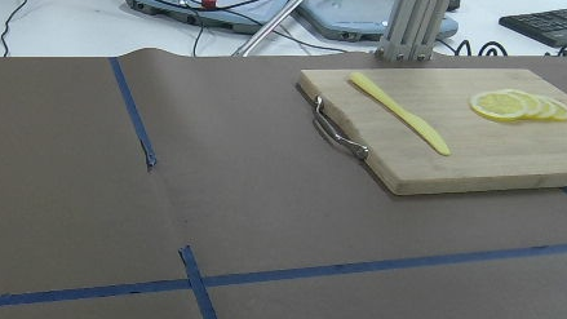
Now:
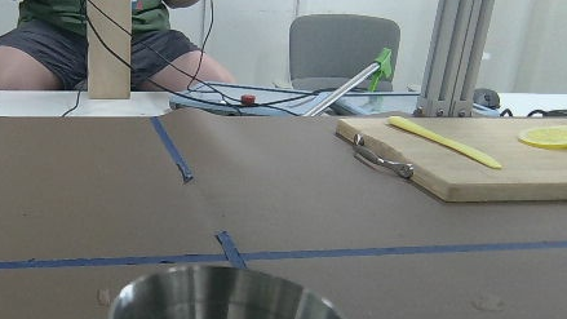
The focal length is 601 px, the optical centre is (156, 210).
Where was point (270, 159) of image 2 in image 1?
[232, 129]
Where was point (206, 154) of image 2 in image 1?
[168, 122]
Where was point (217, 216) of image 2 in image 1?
[181, 221]
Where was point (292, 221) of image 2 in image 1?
[251, 227]
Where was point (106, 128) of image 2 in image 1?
[65, 77]
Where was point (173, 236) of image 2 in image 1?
[139, 254]
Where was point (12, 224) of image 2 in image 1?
out of view
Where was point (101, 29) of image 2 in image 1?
out of view
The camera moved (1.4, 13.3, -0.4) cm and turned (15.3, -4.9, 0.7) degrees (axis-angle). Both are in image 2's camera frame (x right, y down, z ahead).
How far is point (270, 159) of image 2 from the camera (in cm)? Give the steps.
Same point in image 1: (232, 129)
Lens distortion: small
Without the rotation = (232, 129) rotated by (-15.3, 4.9, -0.7) degrees = (285, 289)
Shift in y = 289 − 159 = 130 px
Pixels from centre = 289 − 210 = 79 px
Depth = (focal length × move down − pixels from centre × move ahead) / shift = (601 × 13.3 − 79 × (-0.4)) / 130 = (7993.3 − (-31.6)) / 130 = 8024.9 / 130 = 61.7 cm
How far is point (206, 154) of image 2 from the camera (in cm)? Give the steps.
Same point in image 1: (168, 122)
Lens distortion: small
Without the rotation = (168, 122) rotated by (-15.3, 4.9, -0.7) degrees = (220, 283)
Shift in y = 283 − 154 = 129 px
Pixels from centre = 283 − 210 = 73 px
Depth = (focal length × move down − pixels from centre × move ahead) / shift = (601 × 13.3 − 73 × (-0.4)) / 129 = (7993.3 − (-29.2)) / 129 = 8022.5 / 129 = 62.2 cm
